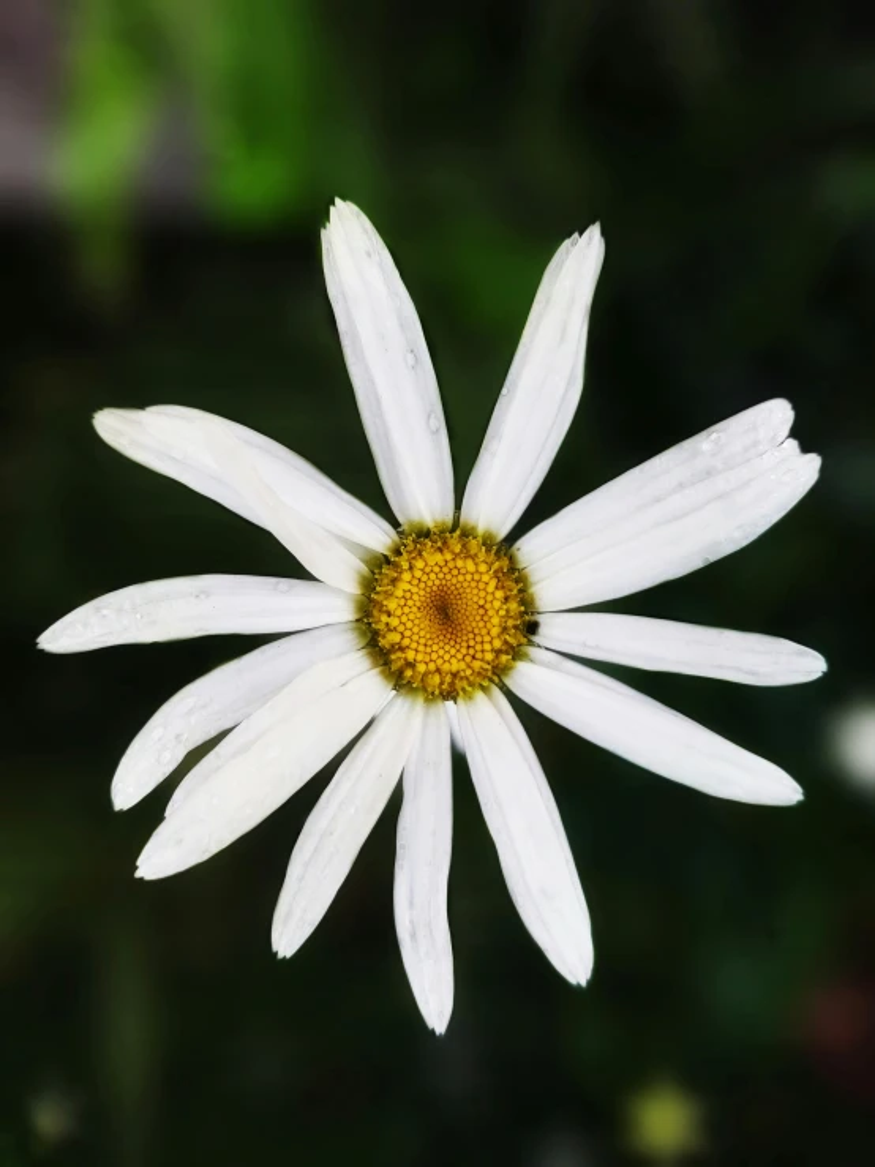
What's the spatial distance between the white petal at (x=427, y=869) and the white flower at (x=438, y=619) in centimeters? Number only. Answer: 1.7
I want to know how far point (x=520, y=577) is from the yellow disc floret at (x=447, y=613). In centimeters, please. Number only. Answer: 0.6
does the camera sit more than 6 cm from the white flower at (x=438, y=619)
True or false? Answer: true
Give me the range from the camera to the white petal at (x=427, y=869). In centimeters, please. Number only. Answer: 12.0
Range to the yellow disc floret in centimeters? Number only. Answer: 12.4
